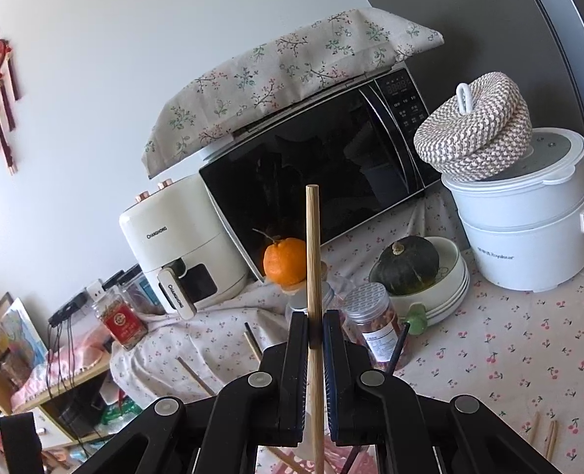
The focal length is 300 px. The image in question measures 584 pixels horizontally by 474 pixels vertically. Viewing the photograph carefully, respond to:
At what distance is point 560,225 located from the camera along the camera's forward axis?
26.0 cm

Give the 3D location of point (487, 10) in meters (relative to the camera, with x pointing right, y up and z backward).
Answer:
(0.352, 0.432, -0.359)

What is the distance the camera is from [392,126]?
523 mm

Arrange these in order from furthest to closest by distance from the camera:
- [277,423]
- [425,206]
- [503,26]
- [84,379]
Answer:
[84,379]
[425,206]
[503,26]
[277,423]

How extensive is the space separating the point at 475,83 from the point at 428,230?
35.3cm

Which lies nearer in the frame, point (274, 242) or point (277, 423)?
point (277, 423)

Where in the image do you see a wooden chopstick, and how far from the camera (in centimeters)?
(313, 251), 12.5 centimeters

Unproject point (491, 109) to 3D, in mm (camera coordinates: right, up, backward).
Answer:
(215, 143, -260)

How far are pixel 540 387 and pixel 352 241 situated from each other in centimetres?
45.2

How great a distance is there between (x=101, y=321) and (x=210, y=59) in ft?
2.53

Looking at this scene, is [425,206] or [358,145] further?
[425,206]

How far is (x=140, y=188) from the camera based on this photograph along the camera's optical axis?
0.83 metres

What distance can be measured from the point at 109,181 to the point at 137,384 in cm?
59.9

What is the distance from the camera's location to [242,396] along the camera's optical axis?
0.07 metres

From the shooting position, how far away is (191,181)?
2.103ft

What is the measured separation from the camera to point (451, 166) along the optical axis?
31.9 cm

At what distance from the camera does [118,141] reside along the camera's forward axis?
2.599 ft

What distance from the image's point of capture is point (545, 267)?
0.29m
